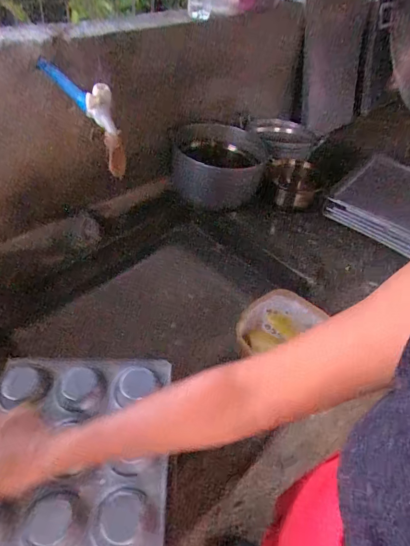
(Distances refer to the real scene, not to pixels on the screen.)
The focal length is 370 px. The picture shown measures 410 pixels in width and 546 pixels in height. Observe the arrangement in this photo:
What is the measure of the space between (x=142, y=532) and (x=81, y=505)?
76mm

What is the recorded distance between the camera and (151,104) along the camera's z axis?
0.914m

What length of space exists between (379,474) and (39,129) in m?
0.840

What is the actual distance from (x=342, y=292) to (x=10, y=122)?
2.660 feet

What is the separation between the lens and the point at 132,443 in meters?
0.386

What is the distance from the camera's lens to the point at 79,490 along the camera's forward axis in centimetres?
42.5

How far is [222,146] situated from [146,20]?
0.472 m

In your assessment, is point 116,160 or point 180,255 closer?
point 116,160

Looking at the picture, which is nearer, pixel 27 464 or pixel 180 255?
pixel 27 464

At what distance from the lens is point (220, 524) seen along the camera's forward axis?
110.5 centimetres

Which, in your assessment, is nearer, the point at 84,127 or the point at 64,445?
the point at 64,445

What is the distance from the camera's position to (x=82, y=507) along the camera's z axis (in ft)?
1.366

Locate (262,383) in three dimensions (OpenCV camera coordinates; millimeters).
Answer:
(54, 105, 351)

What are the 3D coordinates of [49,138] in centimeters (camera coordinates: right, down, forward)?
(-33.8, -29.4, 80.3)

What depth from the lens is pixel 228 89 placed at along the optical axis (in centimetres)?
98.5

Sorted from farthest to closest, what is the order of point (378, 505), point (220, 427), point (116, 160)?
point (116, 160) > point (220, 427) > point (378, 505)

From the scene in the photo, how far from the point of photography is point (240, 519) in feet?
3.660

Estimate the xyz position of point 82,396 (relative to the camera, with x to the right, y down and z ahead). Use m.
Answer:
(-0.164, 0.166, 0.496)

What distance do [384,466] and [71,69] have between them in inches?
34.54

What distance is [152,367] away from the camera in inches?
21.13

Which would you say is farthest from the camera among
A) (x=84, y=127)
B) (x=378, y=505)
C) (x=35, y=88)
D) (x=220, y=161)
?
(x=220, y=161)

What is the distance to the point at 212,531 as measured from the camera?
3.588 feet

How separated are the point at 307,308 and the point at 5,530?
22.33 inches
